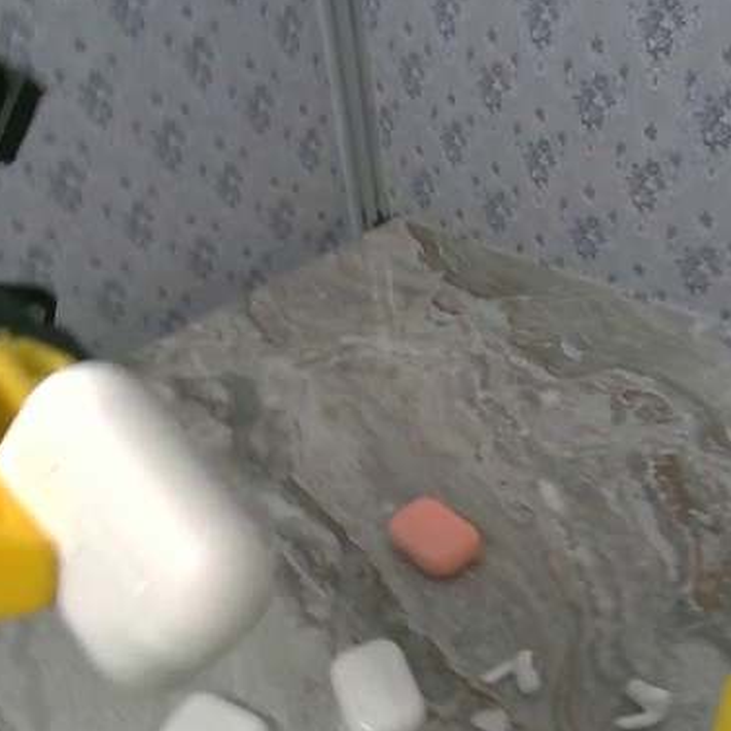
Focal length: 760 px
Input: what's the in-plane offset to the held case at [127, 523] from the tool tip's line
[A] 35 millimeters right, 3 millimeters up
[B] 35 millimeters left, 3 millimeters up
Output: B
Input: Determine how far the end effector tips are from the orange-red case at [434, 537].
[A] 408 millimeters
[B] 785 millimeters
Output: A
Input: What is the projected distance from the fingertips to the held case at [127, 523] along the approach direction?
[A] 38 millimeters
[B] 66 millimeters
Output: A
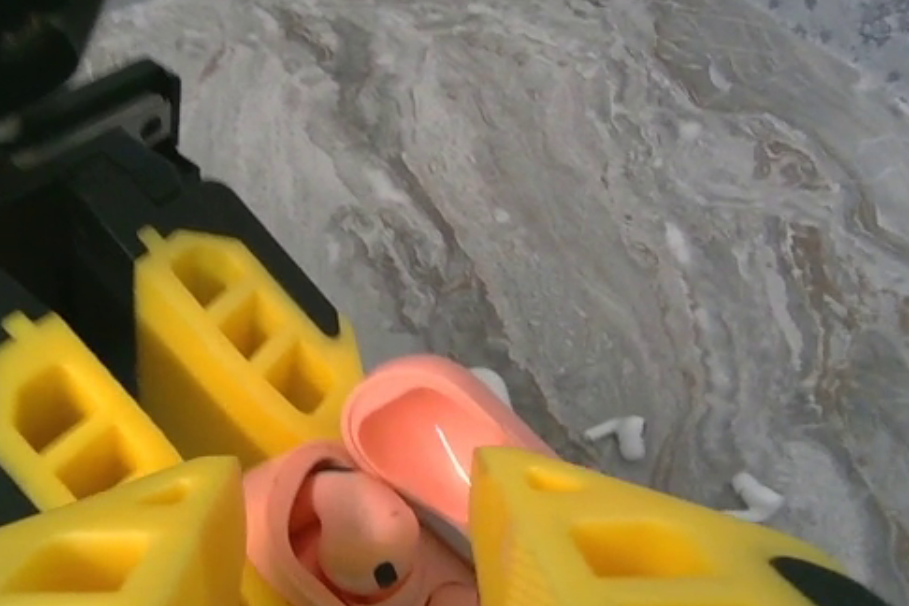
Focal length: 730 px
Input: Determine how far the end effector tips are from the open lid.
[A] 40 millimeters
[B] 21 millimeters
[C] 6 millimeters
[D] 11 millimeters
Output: B
